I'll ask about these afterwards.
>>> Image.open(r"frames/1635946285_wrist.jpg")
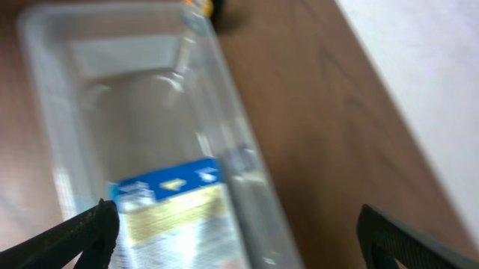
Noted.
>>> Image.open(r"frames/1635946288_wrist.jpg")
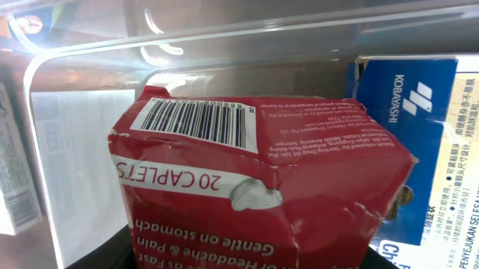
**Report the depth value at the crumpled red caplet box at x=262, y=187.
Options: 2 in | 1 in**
2 in

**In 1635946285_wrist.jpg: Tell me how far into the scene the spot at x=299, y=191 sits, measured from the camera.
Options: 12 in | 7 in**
12 in

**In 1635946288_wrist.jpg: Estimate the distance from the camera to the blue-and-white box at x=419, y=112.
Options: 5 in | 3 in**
3 in

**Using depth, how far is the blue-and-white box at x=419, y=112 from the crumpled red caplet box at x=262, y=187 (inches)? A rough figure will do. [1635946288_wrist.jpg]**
3 in

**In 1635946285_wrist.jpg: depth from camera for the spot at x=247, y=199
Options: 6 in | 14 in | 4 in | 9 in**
9 in

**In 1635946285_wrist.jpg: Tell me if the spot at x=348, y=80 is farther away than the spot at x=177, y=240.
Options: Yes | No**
Yes

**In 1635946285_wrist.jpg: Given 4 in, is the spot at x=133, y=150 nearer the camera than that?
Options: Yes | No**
No

